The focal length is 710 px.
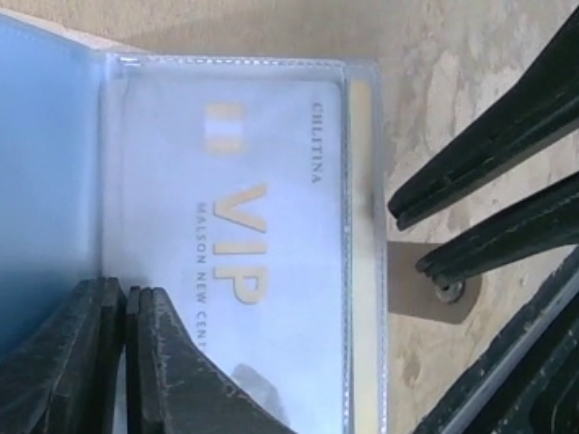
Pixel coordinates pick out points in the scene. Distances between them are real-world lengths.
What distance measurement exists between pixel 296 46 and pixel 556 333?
0.904ft

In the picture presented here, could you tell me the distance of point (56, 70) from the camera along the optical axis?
13.1 centimetres

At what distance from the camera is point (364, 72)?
16.4cm

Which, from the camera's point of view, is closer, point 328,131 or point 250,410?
point 250,410

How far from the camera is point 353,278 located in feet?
0.53

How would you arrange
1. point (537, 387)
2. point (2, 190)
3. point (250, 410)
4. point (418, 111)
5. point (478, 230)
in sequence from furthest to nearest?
point (537, 387), point (418, 111), point (478, 230), point (2, 190), point (250, 410)

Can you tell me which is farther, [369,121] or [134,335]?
[369,121]

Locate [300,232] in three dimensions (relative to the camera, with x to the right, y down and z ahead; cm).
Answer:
(0.2, 0.3, 15.8)

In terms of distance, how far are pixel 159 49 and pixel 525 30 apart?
0.828ft

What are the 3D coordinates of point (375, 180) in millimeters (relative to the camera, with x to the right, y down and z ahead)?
(19, -8, 165)

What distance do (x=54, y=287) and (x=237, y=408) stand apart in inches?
2.52

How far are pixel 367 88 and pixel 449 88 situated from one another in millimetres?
142

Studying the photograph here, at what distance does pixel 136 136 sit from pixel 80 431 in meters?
0.07

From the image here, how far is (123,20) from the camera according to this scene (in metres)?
0.16

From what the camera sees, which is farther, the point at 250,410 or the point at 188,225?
the point at 188,225

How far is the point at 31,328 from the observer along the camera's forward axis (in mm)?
127

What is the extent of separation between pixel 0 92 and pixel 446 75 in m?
0.21

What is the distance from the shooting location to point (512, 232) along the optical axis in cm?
14.6

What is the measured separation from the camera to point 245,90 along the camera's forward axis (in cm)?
15.4

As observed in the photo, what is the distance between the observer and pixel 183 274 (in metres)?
0.15

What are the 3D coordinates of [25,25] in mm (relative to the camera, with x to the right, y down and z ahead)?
(-49, -36, 124)

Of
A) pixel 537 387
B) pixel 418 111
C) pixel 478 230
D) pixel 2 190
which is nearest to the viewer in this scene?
pixel 2 190

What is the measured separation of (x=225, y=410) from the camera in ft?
0.27
